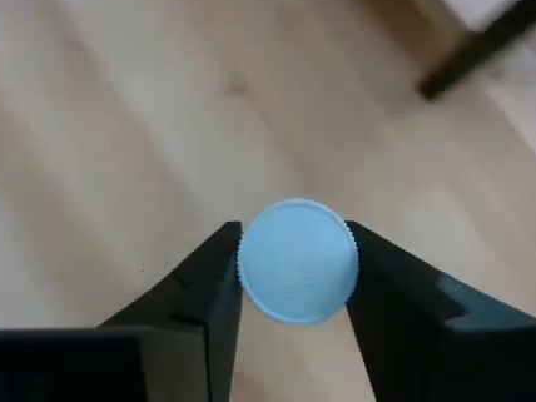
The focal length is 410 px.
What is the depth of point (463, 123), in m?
0.181
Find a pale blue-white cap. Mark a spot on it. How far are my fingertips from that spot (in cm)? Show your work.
Where the fingertips would meet: pixel (300, 242), depth ≈ 10.9 cm
Pale blue-white cap: pixel (298, 256), depth ≈ 8.9 cm
Forward = object depth - fingertip depth = 8.9 - 10.9 = -2.0 cm
Right of the fingertips ≈ -0.2 cm
Down from the fingertips ≈ 0.0 cm
Total distance = √(forward² + right² + down²) = √((-2.0)² + (-0.2)² + 0.0²) = 2.0 cm
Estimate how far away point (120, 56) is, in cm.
18.6
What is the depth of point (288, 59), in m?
0.186
